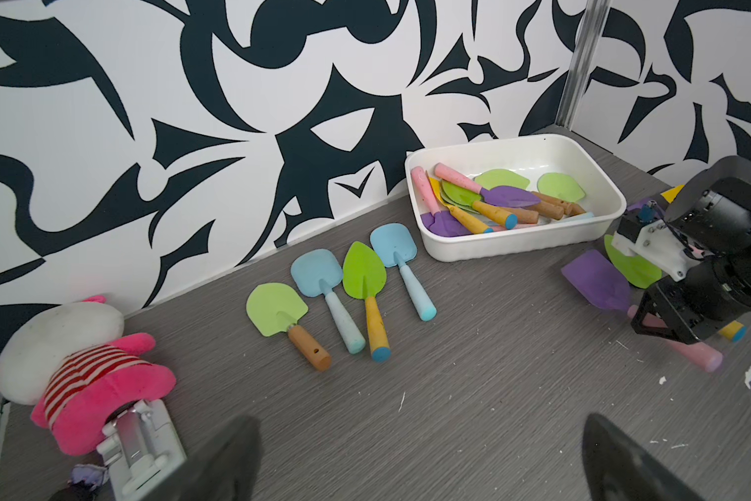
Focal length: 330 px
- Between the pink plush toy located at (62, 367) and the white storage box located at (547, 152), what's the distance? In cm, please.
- Approximately 81.5cm.
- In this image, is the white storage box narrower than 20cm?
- No.
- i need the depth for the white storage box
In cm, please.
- Approximately 69.7cm.
